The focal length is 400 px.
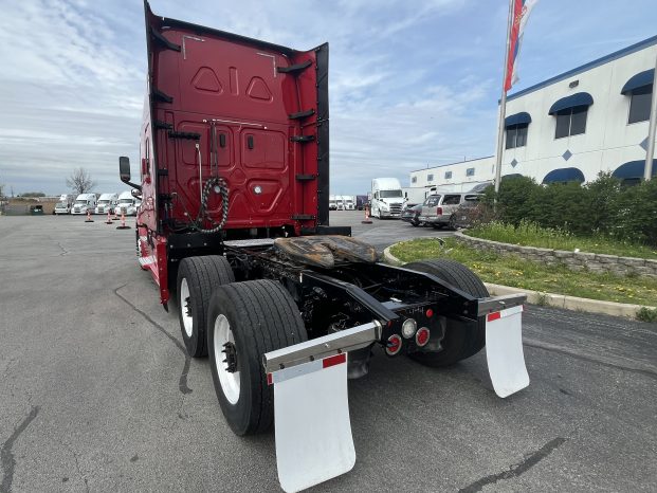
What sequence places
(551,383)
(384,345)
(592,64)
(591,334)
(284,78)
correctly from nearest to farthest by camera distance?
(384,345) → (551,383) → (591,334) → (284,78) → (592,64)

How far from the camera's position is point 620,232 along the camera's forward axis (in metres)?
8.39

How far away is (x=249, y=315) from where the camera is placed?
8.22ft

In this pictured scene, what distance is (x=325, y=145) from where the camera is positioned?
5.64 m

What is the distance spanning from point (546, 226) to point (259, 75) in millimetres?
7791

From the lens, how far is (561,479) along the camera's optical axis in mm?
2293

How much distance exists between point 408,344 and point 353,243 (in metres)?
1.34

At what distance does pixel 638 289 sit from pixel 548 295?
1585mm

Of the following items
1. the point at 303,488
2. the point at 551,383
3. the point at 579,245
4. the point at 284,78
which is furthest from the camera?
the point at 579,245

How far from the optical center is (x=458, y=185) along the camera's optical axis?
120 feet

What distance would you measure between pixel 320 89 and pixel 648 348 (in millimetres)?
4797

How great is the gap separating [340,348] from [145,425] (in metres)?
1.59

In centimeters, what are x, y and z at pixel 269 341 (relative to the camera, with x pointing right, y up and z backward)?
(-37, -59, -243)

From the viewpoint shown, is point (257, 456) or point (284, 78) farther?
point (284, 78)

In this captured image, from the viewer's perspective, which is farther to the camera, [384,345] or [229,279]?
[229,279]

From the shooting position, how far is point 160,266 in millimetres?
4582

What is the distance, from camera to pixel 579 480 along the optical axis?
90.1 inches

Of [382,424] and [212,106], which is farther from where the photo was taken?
[212,106]

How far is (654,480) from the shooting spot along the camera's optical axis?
2.30 m

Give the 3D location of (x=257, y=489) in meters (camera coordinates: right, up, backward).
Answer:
(-0.39, -1.32, -2.14)

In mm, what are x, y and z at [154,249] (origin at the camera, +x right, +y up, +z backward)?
(-2295, -35, -5075)

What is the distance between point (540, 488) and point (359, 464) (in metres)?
0.97

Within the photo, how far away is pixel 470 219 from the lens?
12.3 m
